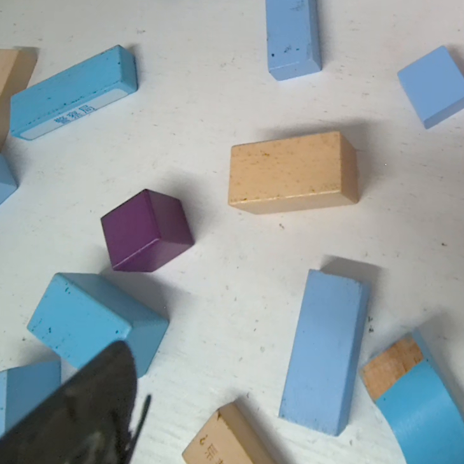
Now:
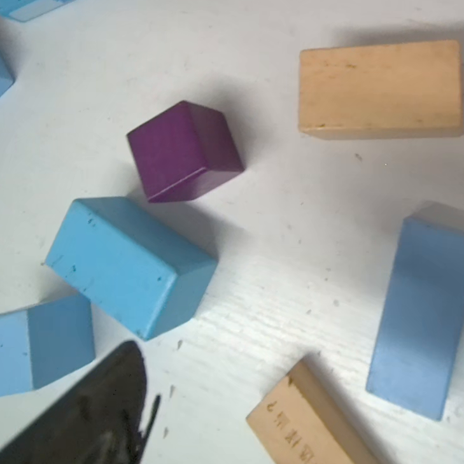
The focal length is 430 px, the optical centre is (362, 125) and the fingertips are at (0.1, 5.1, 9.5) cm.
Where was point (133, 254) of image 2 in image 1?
[97, 313]
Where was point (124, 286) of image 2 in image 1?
[89, 340]
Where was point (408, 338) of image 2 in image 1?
[310, 367]
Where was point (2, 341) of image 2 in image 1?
out of view
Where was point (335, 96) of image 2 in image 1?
[254, 177]
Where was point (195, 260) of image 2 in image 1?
[148, 317]
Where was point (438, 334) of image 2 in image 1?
[333, 361]
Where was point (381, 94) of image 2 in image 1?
[287, 173]
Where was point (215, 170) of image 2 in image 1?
[167, 241]
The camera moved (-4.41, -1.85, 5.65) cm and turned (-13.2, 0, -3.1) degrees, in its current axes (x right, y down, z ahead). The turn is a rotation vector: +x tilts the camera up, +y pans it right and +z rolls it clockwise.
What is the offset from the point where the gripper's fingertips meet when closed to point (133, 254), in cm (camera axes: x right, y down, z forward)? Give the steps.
In image 1: (97, 313)
Lens distortion: small, but non-square pixels can throw off triangulation
Depth ≈ 17.1 cm
Right of the camera ≈ -9.2 cm
Down from the camera ≈ 4.8 cm
Offset = (right, down, depth) - fingertips = (-9.2, 4.8, 17.1) - (0.1, 5.1, 9.5) = (-9.3, -0.3, 7.6) cm
Between the fingers? no
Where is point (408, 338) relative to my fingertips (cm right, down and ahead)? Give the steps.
In image 1: (310, 367)
Lens distortion: small
With the camera's turn undone = (310, 367) rotated by (13.2, 0, 3.1) degrees = (305, 247)
Shift in x = 305 - 408 = -103 px
Pixels from centre = 305 - 362 = -57 px
Depth = (focal length * move right - pixels from centre * move ahead) / shift = (430 * (-4.41) - (-57) * 5.65) / (-103) = (-1896.3 - (-322.05)) / (-103) = -1574.25 / (-103) = 15.3 cm
Right of the camera ≈ 1.6 cm
Down from the camera ≈ 7.1 cm
Offset = (right, down, depth) - fingertips = (1.6, 7.1, 15.3) - (0.1, 5.1, 9.5) = (1.5, 2.0, 5.8) cm
Between the fingers? no
